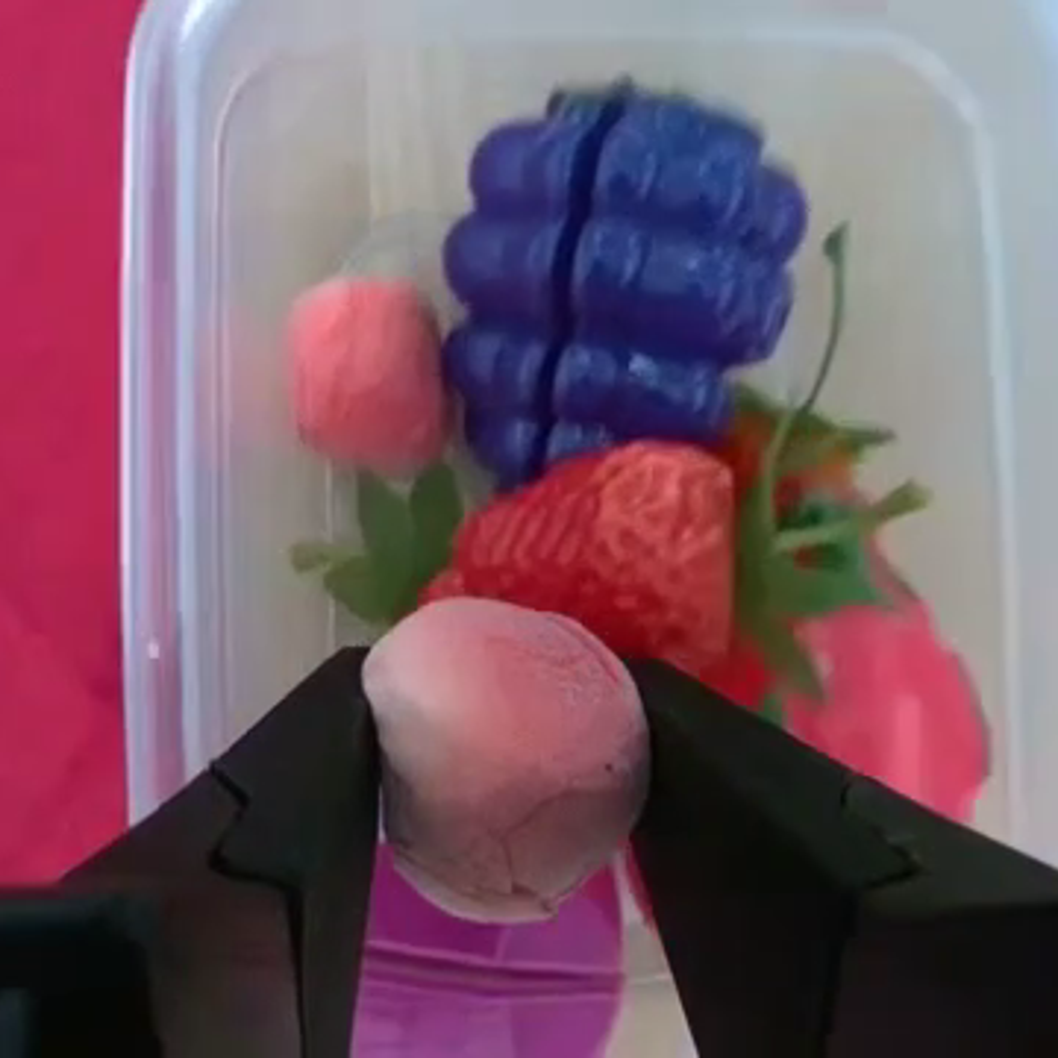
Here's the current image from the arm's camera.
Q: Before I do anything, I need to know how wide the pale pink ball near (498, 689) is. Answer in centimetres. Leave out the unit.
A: 2.5
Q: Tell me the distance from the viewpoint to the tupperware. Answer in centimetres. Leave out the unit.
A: 16.7
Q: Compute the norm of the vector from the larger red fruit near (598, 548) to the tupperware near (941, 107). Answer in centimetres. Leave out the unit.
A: 11.9
